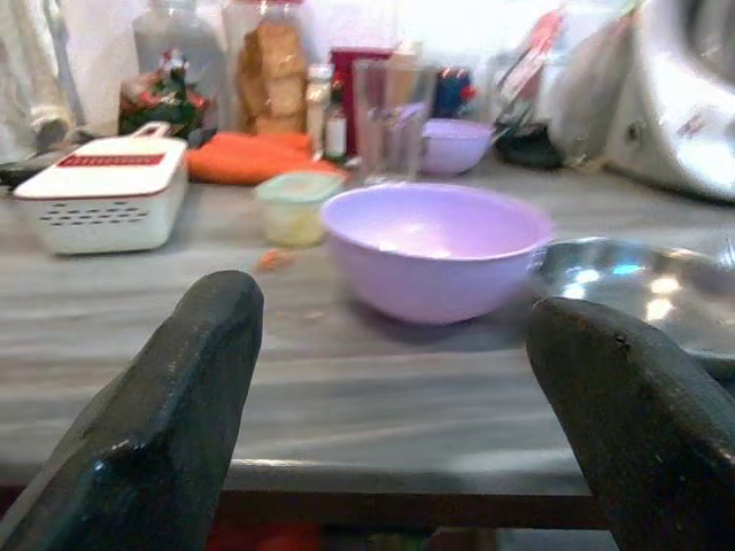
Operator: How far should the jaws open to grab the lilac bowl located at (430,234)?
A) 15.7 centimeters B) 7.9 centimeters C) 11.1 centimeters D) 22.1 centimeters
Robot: C
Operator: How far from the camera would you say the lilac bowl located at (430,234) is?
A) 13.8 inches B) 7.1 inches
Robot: A
